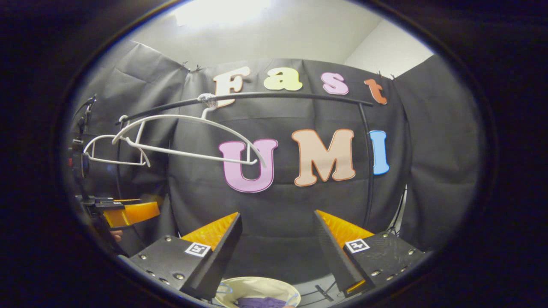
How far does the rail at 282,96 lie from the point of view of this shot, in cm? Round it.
34 centimeters.
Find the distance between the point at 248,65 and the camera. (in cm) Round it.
78 centimeters.
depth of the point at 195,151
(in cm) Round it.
63 centimeters.
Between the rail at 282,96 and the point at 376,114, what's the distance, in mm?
767 millimeters.
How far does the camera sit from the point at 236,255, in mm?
563 millimeters.
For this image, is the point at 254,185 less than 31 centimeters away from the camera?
No.
